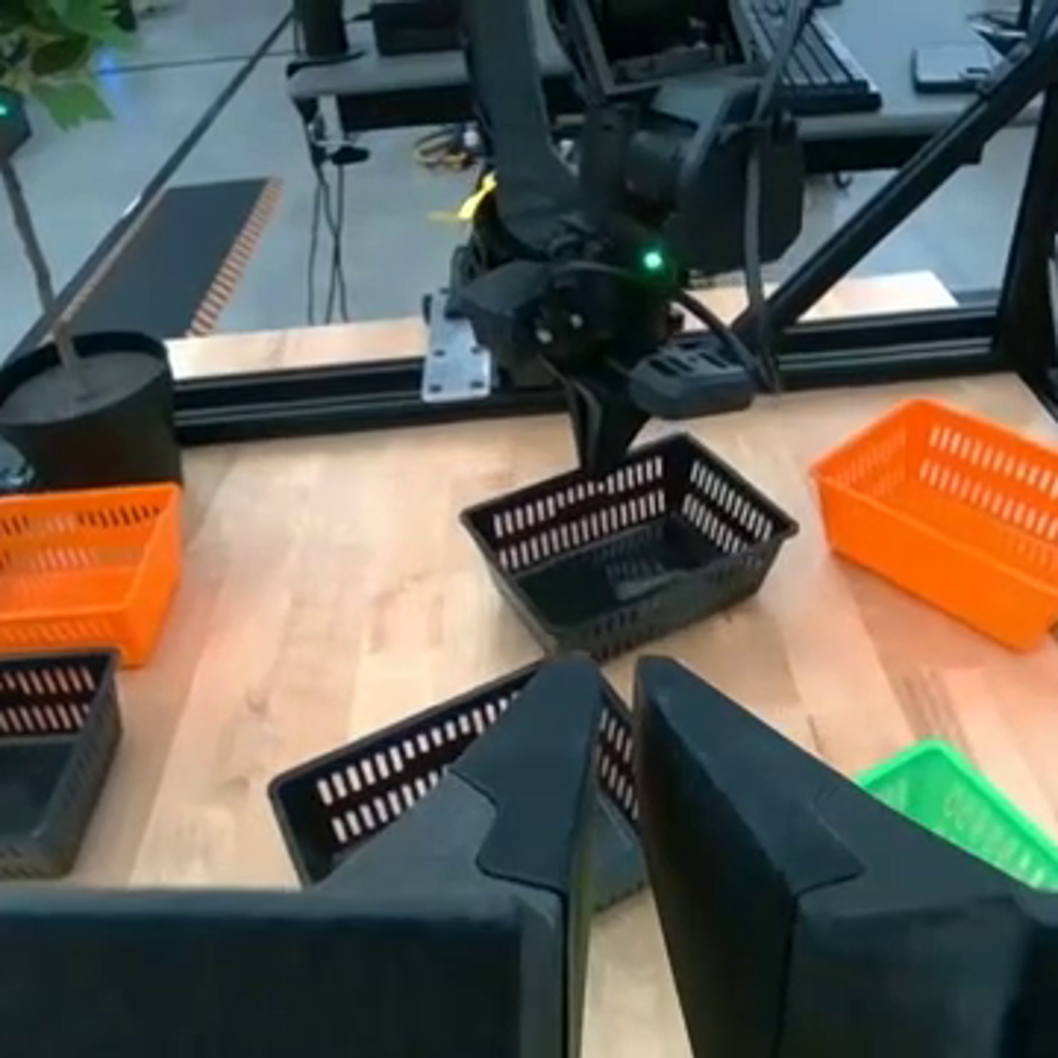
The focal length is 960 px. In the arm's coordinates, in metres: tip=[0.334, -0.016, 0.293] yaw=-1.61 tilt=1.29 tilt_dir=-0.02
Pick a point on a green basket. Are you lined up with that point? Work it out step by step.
Green basket: pixel (927, 780)
Where the gripper would land if lowered straight down: below the image
Gap right in the image ≈ 0.133 m
Gap up in the image ≈ 0.183 m
Image right, in the arm's axes = (cos(yaw), sin(yaw)) = (cos(-1.61), sin(-1.61)) = (-0.039, -0.999)
Image up, in the arm's axes = (-sin(yaw), cos(yaw)) = (0.999, -0.039)
Move = gap right × image right + gap up × image up = 0.133 × (-0.039, -0.999) + 0.183 × (0.999, -0.039) = (0.178, -0.140) m
New position = tip + move = (0.334, -0.016) + (0.178, -0.140) = (0.512, -0.156) m
Distance to move = √(0.178² + (-0.140)²) = 0.226 m
Lined up (within 0.02 m)? 0.226 ≥ 0.02, so no
